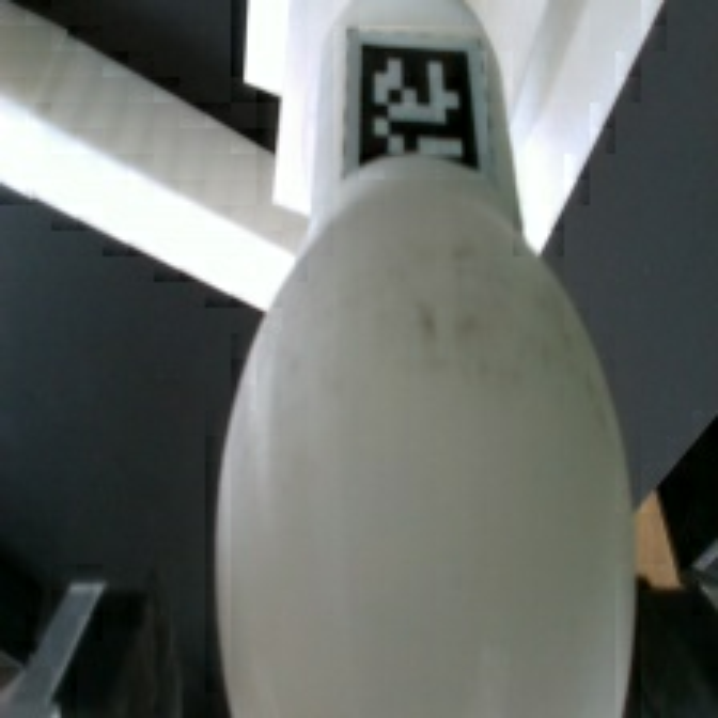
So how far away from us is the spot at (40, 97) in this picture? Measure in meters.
0.169 meters.
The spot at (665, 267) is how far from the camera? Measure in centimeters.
22.9 centimeters.
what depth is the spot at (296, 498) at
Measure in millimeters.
72 millimeters.
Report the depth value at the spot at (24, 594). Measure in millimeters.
338 millimeters.
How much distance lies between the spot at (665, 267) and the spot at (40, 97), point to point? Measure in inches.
9.9 inches.
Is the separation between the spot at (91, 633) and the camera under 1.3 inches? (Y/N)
N.
